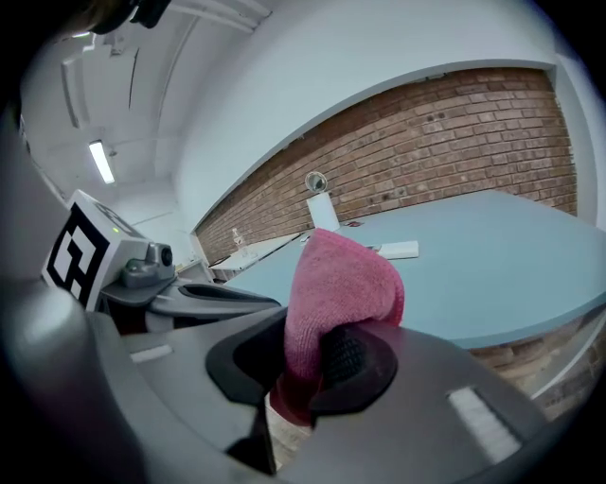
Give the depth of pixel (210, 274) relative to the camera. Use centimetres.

Approximately 313.5 cm.

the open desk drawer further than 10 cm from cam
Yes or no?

Open desk drawer not found.

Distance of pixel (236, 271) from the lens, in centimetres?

Approximately 81.5 cm.

